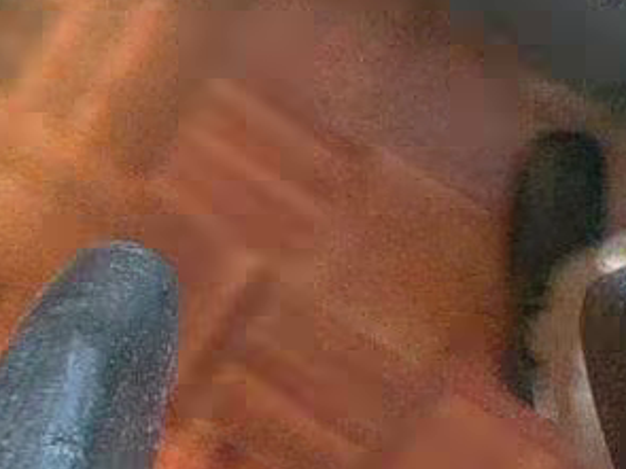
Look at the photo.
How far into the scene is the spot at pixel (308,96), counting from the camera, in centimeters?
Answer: Approximately 64 cm.
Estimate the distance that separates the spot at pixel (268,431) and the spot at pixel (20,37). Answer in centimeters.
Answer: Approximately 36 cm.
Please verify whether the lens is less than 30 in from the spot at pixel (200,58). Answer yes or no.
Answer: Yes.
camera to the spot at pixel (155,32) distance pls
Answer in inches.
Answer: Approximately 25 in.
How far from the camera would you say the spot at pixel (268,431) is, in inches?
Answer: Approximately 27 in.
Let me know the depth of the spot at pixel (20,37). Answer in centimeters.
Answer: Approximately 65 cm.
